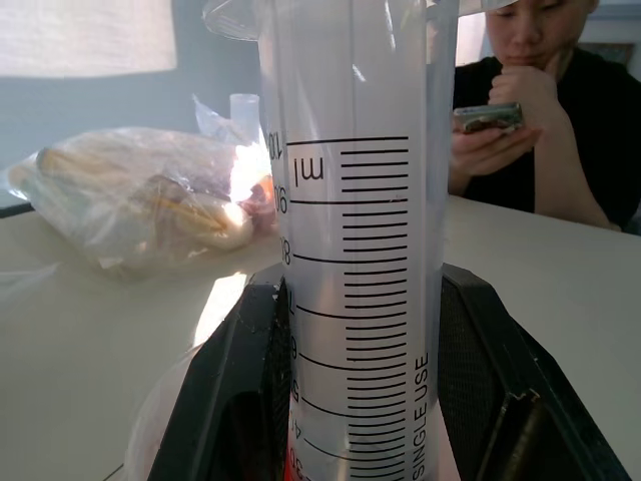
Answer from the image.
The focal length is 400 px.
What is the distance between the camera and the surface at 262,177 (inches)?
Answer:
roughly 18.2 in
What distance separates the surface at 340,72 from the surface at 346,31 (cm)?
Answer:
roughly 0.6 cm
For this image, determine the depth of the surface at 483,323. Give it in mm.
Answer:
roughly 68 mm
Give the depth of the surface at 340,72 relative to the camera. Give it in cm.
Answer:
roughly 6.6 cm
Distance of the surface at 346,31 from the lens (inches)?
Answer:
roughly 2.6 in
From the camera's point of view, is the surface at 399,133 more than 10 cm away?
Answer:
nope
